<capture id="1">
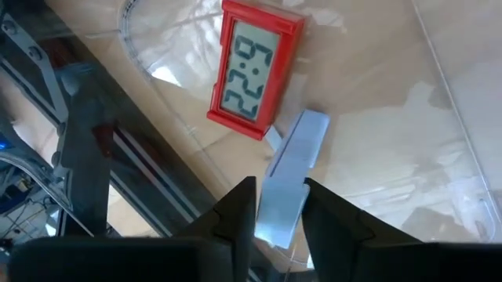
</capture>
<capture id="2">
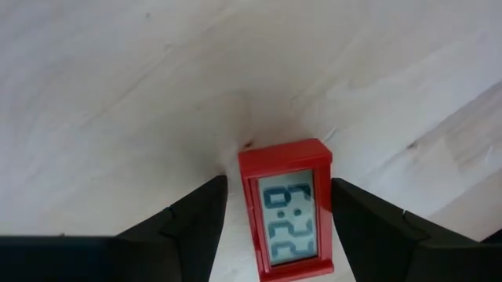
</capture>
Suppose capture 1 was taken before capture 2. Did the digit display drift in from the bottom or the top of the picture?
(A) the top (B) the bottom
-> (A) the top
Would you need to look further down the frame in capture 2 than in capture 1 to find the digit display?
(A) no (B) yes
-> (B) yes
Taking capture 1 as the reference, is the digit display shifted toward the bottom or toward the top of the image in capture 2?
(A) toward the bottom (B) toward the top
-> (A) toward the bottom
